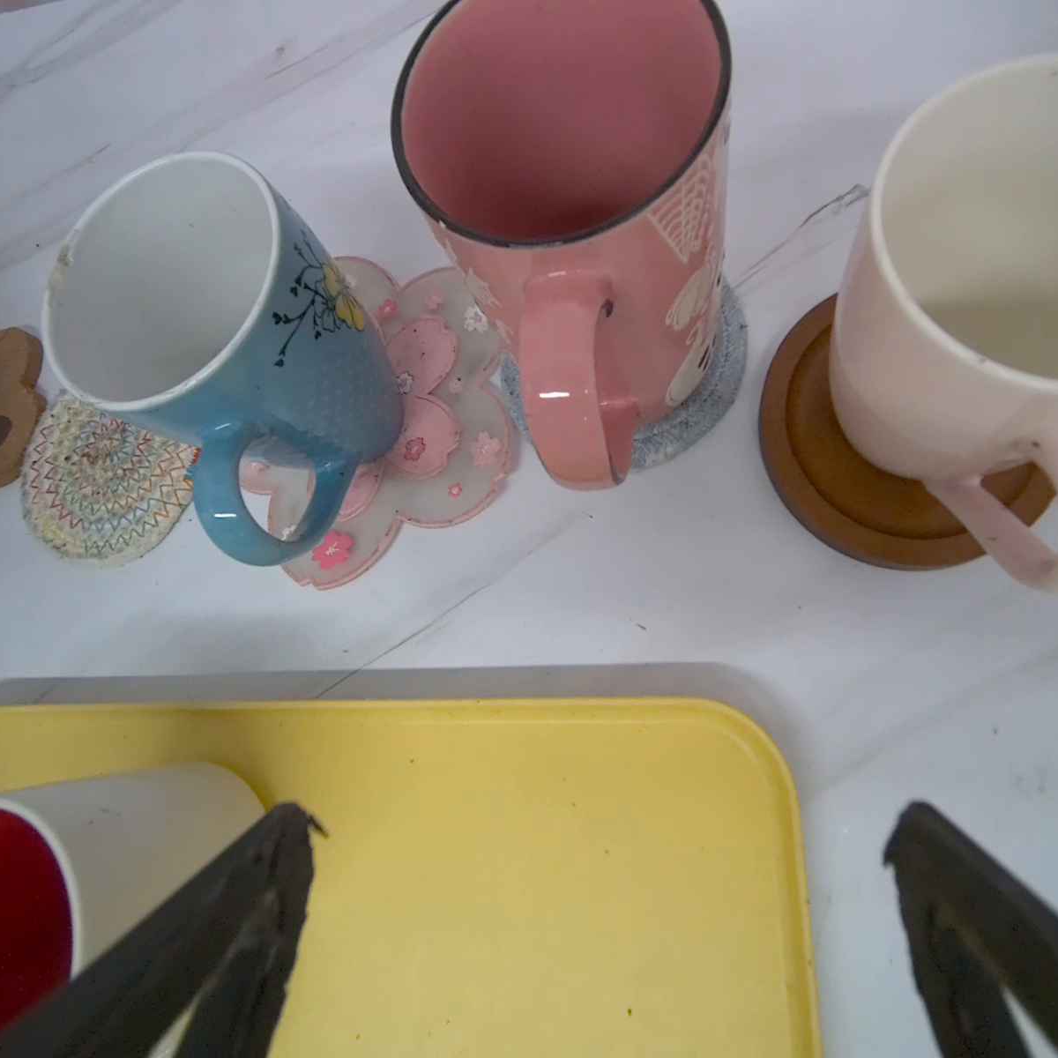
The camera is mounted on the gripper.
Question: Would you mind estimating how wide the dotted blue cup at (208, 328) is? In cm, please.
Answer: 7.3 centimeters

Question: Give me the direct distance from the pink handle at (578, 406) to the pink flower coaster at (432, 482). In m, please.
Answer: It comes to 0.140 meters.

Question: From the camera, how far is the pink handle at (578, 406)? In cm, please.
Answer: The pink handle at (578, 406) sits about 13.8 centimeters away.

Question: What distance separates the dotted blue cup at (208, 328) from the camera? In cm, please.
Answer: 23.1 centimeters or so.

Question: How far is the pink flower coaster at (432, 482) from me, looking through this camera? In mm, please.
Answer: Close to 260 millimeters.

